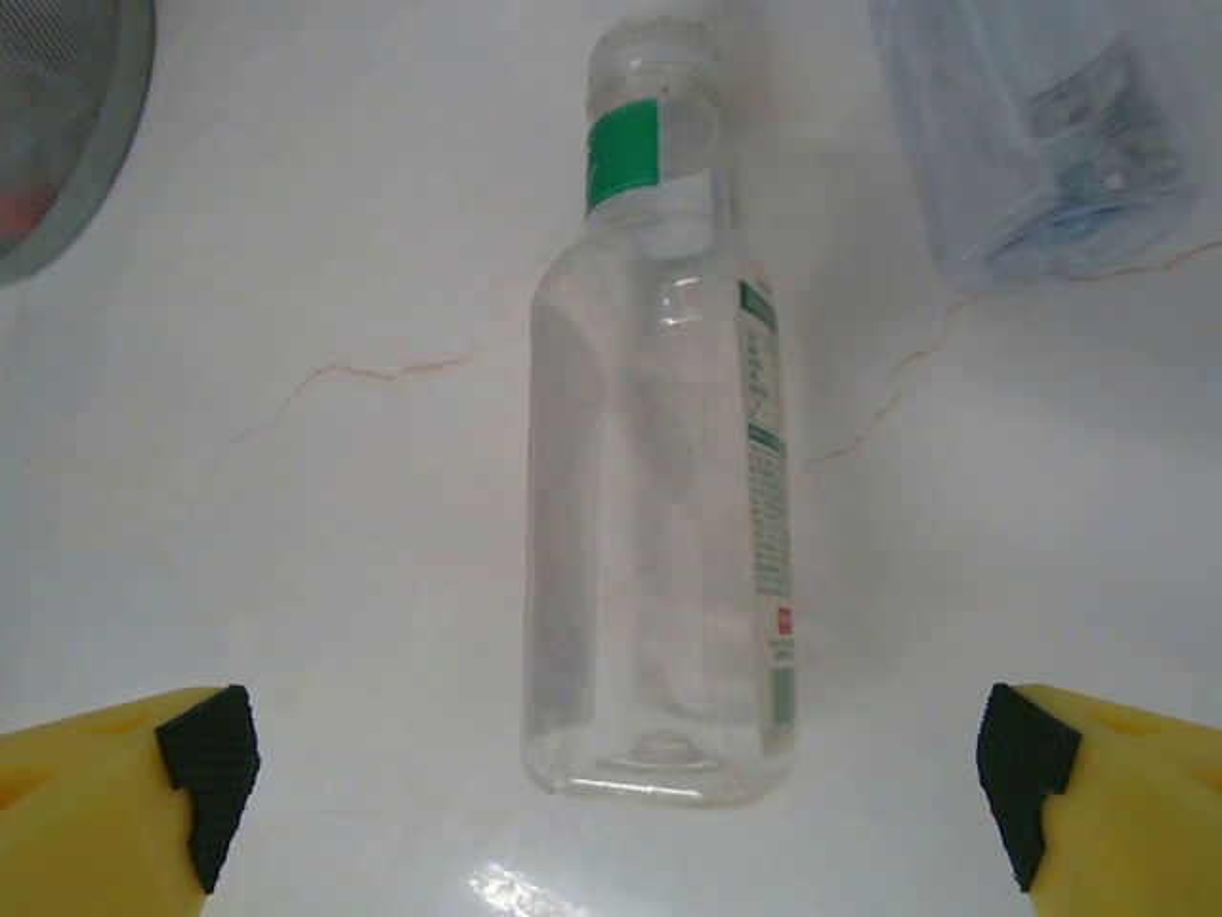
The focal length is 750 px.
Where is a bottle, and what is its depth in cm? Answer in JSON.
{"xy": [659, 610], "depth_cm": 16.6}
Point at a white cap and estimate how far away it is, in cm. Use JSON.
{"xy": [642, 42], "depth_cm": 20.7}
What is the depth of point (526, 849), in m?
0.24
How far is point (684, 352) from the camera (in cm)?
17.5
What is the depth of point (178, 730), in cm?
8.0
